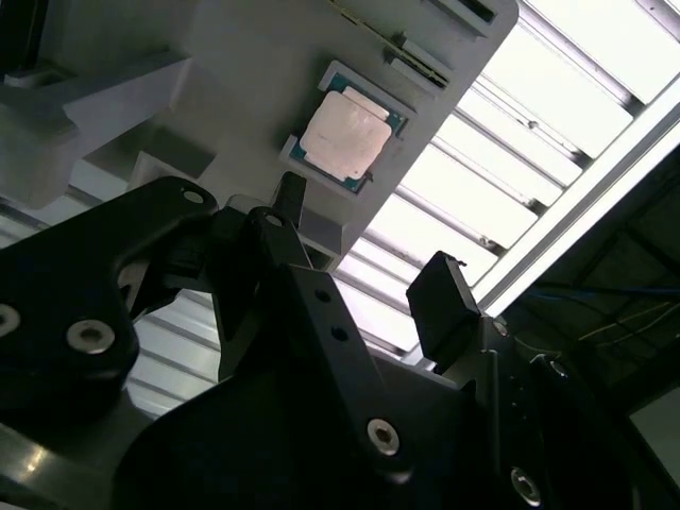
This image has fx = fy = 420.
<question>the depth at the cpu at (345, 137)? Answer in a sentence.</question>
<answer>From the viewpoint of this photo, the cpu at (345, 137) is 9 inches away.</answer>
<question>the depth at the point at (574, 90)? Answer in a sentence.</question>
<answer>From the viewpoint of this photo, the point at (574, 90) is 10 inches away.</answer>
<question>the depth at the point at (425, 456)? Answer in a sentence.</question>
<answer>From the viewpoint of this photo, the point at (425, 456) is 3 inches away.</answer>
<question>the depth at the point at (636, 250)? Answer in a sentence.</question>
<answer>From the viewpoint of this photo, the point at (636, 250) is 48 inches away.</answer>
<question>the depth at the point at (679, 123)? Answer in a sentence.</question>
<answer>From the viewpoint of this photo, the point at (679, 123) is 10 inches away.</answer>
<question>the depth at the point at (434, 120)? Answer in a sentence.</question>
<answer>From the viewpoint of this photo, the point at (434, 120) is 10 inches away.</answer>
